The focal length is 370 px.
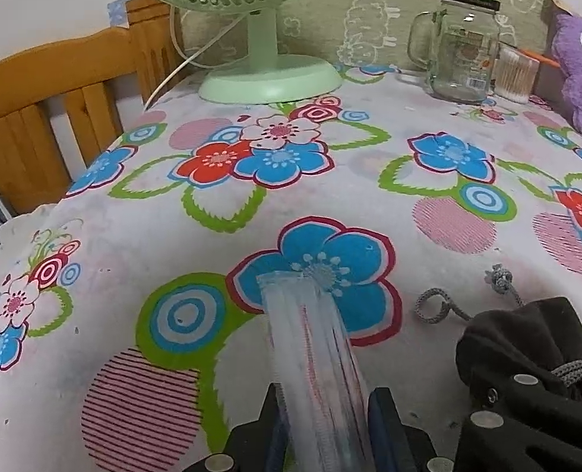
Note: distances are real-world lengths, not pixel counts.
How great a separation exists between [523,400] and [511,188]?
226 mm

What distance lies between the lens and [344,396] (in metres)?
0.109

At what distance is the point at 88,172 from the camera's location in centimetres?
29.7

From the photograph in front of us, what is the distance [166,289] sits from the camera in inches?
7.12

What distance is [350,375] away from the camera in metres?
0.116

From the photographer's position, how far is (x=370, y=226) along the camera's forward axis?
210mm

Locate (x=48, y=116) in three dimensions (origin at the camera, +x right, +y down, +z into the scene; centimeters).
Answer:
(-46.9, -25.3, 57.1)

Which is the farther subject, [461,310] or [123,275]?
[123,275]

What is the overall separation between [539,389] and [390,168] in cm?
21.3

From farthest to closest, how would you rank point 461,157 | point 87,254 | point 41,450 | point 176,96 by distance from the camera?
point 176,96, point 461,157, point 87,254, point 41,450

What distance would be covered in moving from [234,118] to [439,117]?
20.8 cm

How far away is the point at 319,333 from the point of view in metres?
0.126

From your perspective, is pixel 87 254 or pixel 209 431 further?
pixel 87 254

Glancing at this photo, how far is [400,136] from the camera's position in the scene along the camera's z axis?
30.6 cm

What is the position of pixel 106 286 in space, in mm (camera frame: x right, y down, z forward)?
(-104, 24, 185)

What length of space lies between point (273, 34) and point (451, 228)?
32.5 cm

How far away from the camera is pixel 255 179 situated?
0.839 ft

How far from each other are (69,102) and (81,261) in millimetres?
500

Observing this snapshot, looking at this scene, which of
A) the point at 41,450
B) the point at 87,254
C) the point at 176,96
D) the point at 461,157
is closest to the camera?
the point at 41,450

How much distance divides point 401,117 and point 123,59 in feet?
1.404

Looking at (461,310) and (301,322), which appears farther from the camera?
(461,310)

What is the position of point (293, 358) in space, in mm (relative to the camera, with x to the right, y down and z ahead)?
(0, 40, 116)

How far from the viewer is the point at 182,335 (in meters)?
0.158
